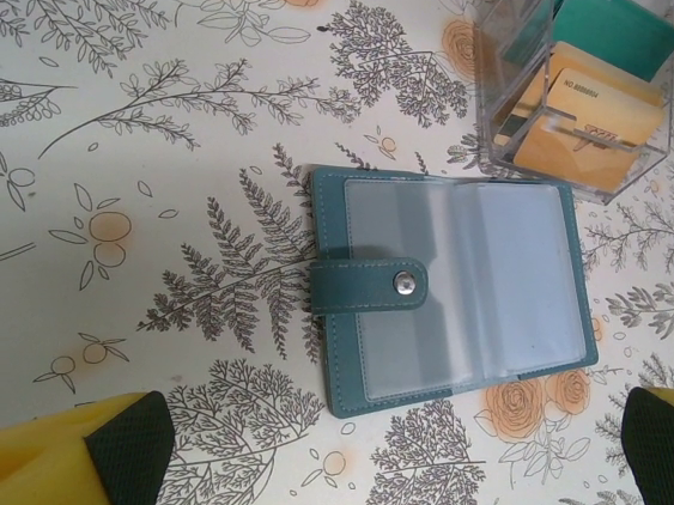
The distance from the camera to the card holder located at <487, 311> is 22 centimetres.
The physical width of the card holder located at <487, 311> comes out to 10 centimetres.
